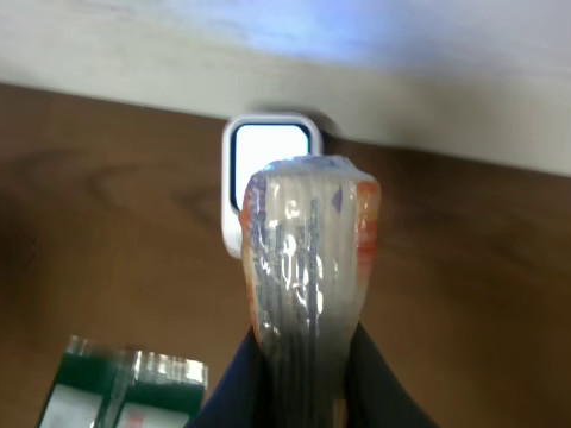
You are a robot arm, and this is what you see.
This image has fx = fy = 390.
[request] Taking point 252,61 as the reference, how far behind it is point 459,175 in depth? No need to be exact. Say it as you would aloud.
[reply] seven centimetres
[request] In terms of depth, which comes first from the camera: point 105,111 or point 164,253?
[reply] point 164,253
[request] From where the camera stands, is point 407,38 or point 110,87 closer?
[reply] point 407,38
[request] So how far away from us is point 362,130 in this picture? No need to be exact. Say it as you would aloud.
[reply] forty-two centimetres
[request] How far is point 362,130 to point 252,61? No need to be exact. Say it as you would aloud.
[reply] fourteen centimetres
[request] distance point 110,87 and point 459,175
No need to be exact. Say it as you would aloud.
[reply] forty centimetres
